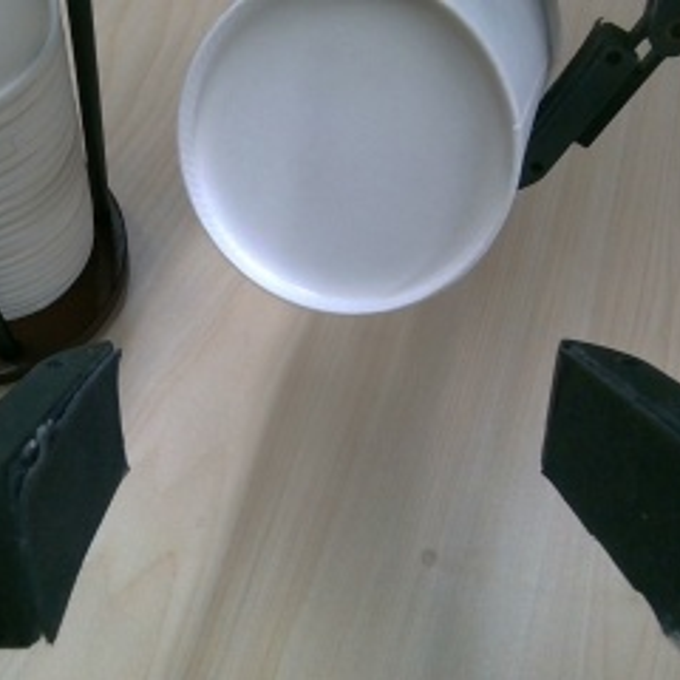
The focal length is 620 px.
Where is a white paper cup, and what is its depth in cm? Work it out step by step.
Pixel: (355, 109)
Edge pixels: (182, 157), (519, 157)
Apparent size = 519 - 182 = 337 px
Physical size: about 5.4 cm
Depth = focal length * physical size / apparent size = 620 * 5.4 / 337 = 9.9 cm
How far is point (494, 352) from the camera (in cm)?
26.3
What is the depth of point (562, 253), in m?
0.292
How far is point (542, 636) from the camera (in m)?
0.220
